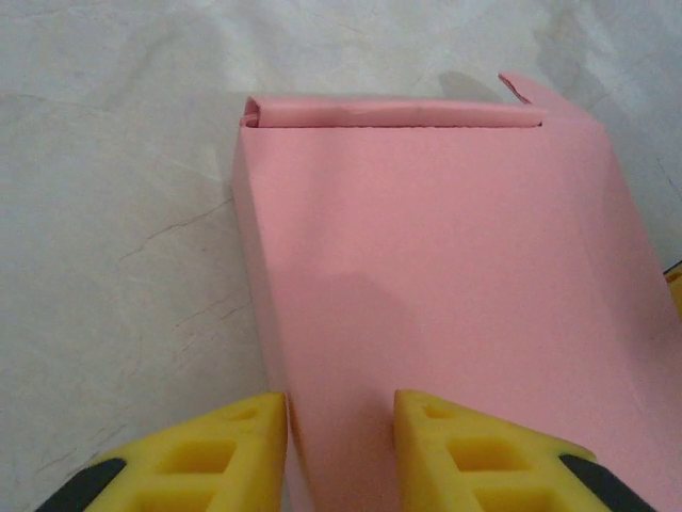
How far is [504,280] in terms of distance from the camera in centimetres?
13.3

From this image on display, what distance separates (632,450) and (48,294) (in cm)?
17.9

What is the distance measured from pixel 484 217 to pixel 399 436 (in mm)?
83

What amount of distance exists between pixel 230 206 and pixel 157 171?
0.03 metres

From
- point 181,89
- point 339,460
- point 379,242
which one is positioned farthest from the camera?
point 181,89

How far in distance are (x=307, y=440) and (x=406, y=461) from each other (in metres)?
0.03

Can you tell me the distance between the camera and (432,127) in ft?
0.48

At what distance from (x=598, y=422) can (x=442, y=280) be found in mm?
67

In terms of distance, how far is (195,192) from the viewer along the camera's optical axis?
0.13 metres

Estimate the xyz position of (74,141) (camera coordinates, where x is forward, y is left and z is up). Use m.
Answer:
(0.124, 0.078, 0.035)

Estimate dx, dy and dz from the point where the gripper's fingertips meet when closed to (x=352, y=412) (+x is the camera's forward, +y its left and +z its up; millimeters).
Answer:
(8, -3, -2)

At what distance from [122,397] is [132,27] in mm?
121

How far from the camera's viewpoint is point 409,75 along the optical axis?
183 mm

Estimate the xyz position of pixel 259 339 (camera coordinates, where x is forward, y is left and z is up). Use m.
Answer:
(0.126, 0.023, -0.025)

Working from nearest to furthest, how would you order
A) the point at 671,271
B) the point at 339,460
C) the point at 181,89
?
the point at 339,460
the point at 181,89
the point at 671,271

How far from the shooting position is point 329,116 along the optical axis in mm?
129

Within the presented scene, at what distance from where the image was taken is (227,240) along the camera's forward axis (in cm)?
13.3

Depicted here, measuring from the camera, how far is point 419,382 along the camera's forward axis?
0.11 metres

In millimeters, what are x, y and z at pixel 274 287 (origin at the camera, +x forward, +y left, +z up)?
(105, 15, -8)

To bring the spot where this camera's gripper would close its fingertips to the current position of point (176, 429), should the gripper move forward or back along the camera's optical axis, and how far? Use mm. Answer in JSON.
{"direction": "back", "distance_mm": 20}

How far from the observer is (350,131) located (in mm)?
132

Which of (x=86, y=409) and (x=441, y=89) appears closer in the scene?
(x=86, y=409)

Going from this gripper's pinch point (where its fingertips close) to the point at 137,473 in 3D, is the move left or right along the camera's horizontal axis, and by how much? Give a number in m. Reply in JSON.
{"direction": "left", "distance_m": 0.029}

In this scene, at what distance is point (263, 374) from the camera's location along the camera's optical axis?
0.410 ft

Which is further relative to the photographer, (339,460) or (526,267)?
(526,267)

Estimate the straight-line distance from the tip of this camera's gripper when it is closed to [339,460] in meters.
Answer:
0.01

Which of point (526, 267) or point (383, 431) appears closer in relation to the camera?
point (383, 431)
